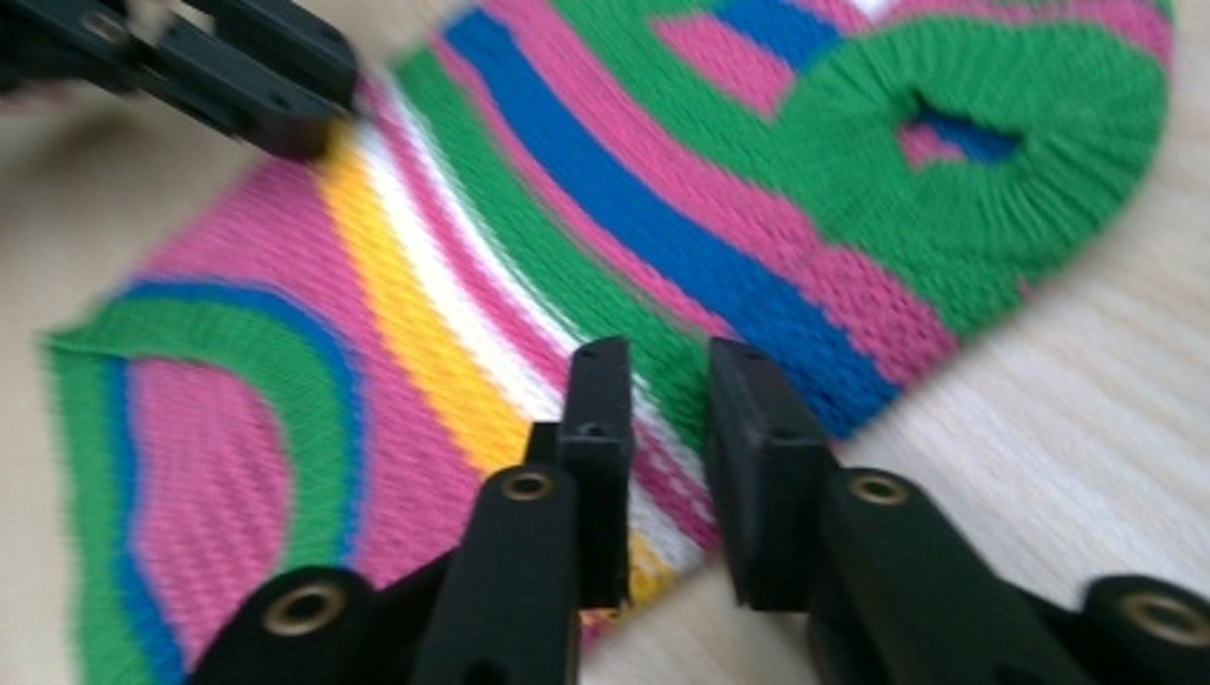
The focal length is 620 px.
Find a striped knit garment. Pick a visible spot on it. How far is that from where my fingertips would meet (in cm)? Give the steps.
Where the fingertips would meet: pixel (652, 389), depth ≈ 11.2 cm
Striped knit garment: pixel (803, 178), depth ≈ 12.3 cm
Forward = object depth - fingertip depth = 12.3 - 11.2 = 1.1 cm
Right of the fingertips ≈ 3.1 cm
Down from the fingertips ≈ -4.1 cm
Straight-line distance = √(forward² + right² + down²) = √(1.1² + 3.1² + (-4.1)²) = 5.3 cm
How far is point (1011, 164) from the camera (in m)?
0.11
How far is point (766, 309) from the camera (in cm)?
11.6
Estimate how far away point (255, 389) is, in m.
0.15
